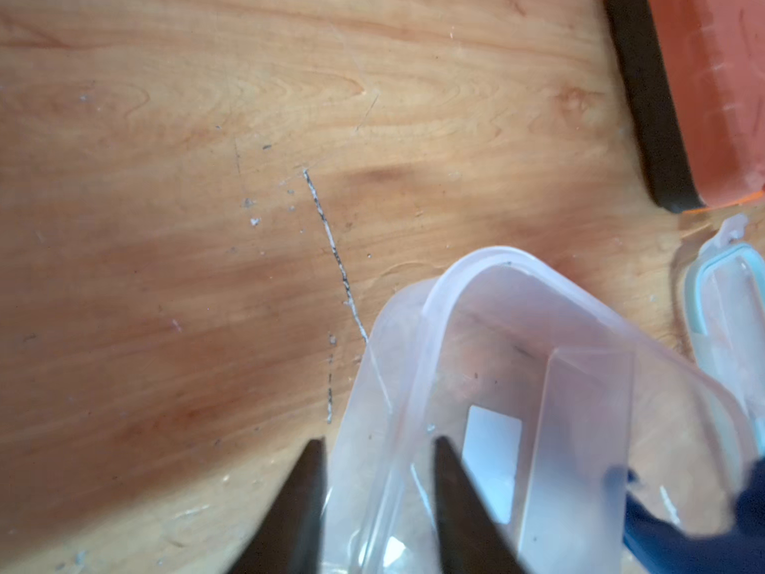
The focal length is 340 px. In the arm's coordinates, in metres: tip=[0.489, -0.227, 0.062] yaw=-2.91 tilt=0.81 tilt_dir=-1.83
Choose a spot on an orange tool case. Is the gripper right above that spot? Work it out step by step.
Orange tool case: pixel (728, 78)
Going straight down, the gripper lands at: (327, 425)
Offset right in the picture ≈ 0.250 m
Offset up in the picture ≈ 0.190 m
Picture right, in the arm's axes = (cos(yaw), sin(yaw)) = (cos(-2.91), sin(-2.91)) = (-0.973, -0.230)
Picture up, in the arm's axes = (-sin(yaw), cos(yaw)) = (0.230, -0.973)
Move = offset right × picture right + offset up × picture up = 0.250 × (-0.973, -0.230) + 0.190 × (0.230, -0.973) = (-0.200, -0.242) m
New position = tip + move = (0.489, -0.227) + (-0.200, -0.242) = (0.289, -0.469) m
Distance to move = √((-0.200)² + (-0.242)²) = 0.314 m
Lined up (within 0.02 m)? 0.314 ≥ 0.02, so no
